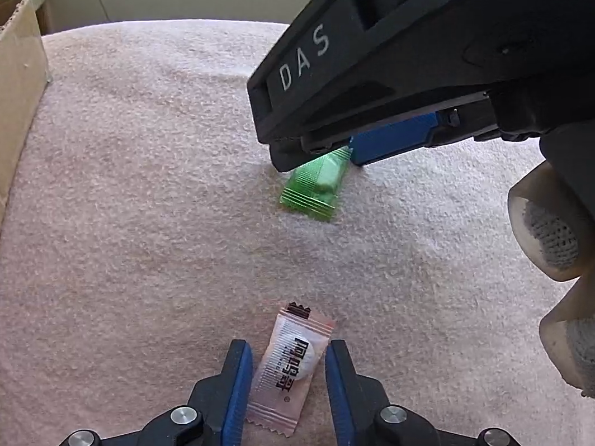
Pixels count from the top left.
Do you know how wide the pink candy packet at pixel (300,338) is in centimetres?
2.0
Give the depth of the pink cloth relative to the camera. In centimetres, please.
13.2
